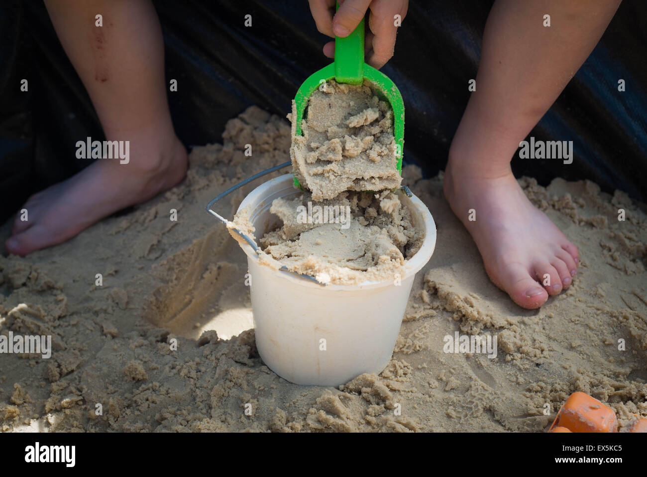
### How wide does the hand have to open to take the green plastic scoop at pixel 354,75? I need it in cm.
That'd be about 7.8 cm.

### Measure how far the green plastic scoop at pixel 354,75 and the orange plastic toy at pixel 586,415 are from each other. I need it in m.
I'd say 0.305 m.

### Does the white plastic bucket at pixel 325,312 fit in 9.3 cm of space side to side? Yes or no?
No.

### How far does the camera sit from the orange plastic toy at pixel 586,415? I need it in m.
0.559 m.

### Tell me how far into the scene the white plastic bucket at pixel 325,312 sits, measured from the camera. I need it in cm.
58.2 cm from the camera.

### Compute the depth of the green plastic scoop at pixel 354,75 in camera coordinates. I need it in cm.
The camera is 61.9 cm from the green plastic scoop at pixel 354,75.

